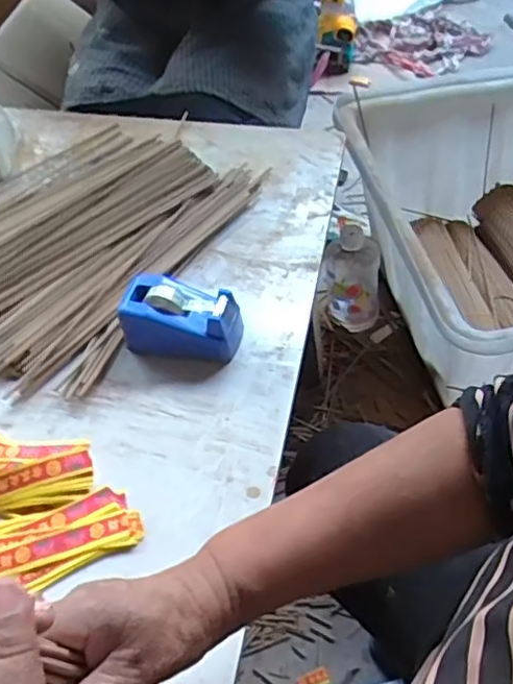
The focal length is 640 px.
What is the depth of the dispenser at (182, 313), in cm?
57.7
